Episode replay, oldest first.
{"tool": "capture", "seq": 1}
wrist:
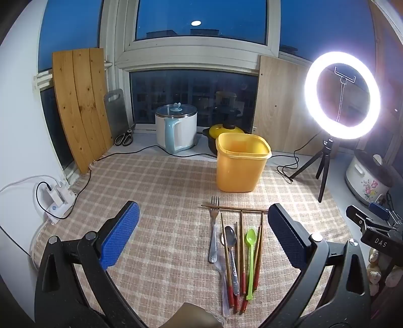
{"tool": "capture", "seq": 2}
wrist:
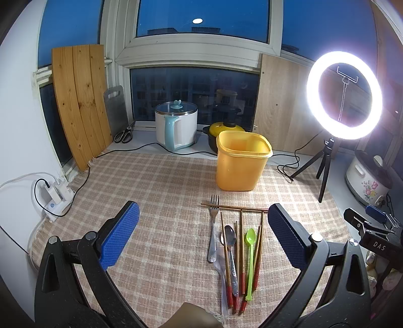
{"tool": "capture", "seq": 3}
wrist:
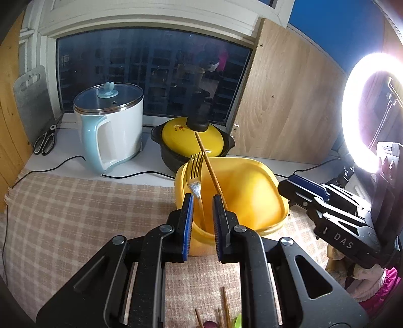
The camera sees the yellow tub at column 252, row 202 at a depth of 0.228 m.
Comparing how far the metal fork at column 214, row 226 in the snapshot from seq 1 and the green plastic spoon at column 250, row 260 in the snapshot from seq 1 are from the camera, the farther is the metal fork.
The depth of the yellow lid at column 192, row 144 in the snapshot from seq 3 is 0.309 m.
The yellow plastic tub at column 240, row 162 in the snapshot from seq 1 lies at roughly 0.368 m from the camera.
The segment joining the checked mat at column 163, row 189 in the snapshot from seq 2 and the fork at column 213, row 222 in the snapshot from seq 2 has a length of 0.180 m.
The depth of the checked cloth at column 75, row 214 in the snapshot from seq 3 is 0.214 m.
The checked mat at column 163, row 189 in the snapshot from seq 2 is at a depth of 0.456 m.
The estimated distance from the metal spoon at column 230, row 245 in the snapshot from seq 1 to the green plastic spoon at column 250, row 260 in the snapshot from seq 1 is 0.061 m.
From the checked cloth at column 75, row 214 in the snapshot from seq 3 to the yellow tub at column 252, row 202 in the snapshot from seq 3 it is 0.327 m.
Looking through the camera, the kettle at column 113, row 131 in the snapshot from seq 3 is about 0.266 m away.
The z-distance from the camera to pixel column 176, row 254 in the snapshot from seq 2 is 0.303 m.
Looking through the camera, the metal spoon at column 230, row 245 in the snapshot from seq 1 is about 0.320 m away.
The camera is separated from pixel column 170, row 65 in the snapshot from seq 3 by 0.383 m.
